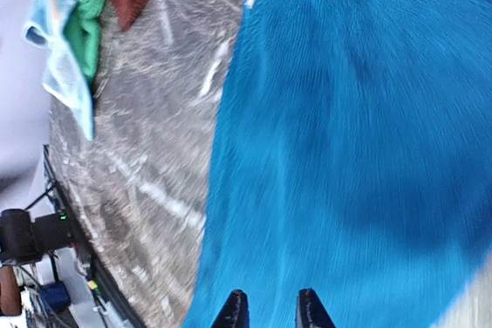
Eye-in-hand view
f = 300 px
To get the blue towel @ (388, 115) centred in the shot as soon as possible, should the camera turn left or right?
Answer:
right
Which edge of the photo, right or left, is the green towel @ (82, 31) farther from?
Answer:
right
